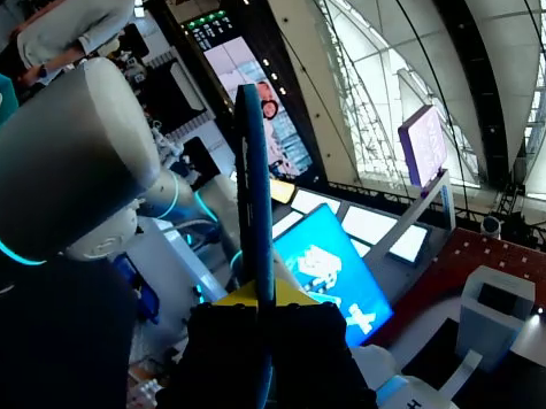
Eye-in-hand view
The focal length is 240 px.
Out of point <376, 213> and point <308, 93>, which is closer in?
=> Point <376, 213> is nearer the lens.
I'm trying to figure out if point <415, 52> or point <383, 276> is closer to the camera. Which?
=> Point <383, 276> sits closer.
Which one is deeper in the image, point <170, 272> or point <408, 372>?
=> Point <170, 272> is more distant.
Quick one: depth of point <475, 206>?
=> Depth: 3.21 meters.
